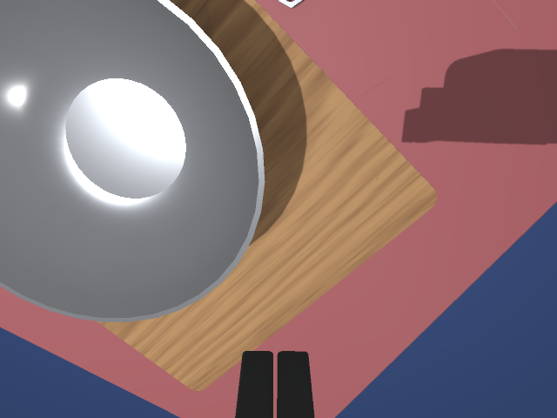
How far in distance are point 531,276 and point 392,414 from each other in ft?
2.209

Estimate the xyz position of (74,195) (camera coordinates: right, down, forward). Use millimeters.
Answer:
(-137, -9, 279)

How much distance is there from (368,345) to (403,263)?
0.249 feet

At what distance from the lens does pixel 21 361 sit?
148.5cm

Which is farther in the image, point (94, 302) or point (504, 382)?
point (504, 382)

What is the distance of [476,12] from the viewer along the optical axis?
229 millimetres

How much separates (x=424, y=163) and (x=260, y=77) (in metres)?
0.115

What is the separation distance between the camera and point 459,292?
0.982ft

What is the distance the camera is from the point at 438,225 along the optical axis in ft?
0.919

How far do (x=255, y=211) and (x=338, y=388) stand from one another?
20.3 centimetres

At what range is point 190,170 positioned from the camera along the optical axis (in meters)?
0.270

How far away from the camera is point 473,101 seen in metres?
0.248

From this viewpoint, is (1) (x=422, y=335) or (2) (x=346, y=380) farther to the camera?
(1) (x=422, y=335)

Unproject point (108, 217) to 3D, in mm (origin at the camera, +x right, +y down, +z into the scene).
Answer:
(-116, 6, 283)

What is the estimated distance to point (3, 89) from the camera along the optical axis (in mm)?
240

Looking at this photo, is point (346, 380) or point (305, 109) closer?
point (305, 109)

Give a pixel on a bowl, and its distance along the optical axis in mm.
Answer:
(120,158), 271 mm

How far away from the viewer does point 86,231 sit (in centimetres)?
27.9
